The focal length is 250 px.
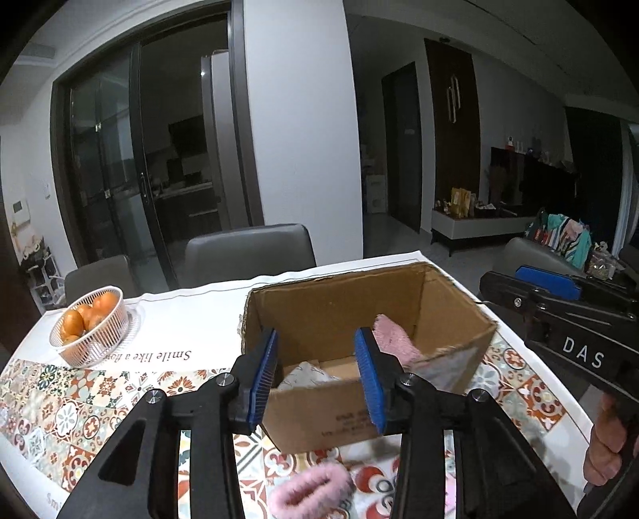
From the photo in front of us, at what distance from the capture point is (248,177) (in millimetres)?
1239

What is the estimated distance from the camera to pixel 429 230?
2.488 meters

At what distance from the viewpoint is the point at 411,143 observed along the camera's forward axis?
2.470 m

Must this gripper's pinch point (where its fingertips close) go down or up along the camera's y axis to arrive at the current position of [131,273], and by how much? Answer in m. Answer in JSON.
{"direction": "up", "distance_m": 0.030}

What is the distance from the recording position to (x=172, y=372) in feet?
1.126

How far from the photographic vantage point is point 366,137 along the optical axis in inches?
131.82

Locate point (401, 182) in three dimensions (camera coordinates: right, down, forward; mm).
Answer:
(1118, -1176, 2949)

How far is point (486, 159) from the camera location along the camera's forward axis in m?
2.087

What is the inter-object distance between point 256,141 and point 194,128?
2.219m

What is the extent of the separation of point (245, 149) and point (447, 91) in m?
2.058

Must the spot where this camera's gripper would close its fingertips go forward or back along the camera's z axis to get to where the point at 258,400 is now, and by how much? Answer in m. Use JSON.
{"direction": "back", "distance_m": 0.051}

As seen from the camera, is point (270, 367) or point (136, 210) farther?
point (136, 210)

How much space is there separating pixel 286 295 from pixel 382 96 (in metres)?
3.591

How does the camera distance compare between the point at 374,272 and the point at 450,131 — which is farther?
the point at 450,131

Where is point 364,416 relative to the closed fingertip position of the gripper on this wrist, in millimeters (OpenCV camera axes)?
(44, 98, 63)

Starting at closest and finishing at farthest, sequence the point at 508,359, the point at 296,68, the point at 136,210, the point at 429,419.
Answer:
1. the point at 429,419
2. the point at 508,359
3. the point at 296,68
4. the point at 136,210

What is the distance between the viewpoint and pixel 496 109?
5.901 ft

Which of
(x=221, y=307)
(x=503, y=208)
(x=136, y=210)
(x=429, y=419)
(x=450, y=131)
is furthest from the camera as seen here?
(x=503, y=208)

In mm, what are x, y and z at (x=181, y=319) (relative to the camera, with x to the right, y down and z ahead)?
(-298, 105, 475)

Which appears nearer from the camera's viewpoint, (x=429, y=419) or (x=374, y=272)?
(x=429, y=419)

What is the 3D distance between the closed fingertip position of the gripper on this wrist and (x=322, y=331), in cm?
19.4

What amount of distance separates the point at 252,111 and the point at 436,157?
5.992ft

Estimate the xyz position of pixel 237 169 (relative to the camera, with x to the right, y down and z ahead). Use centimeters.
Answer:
(-45.9, -59.3, 128.8)

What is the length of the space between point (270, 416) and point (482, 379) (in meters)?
0.306

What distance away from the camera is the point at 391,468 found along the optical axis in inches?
7.81

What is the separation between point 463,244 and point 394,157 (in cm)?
153.1

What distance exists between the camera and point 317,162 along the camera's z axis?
1.253 metres
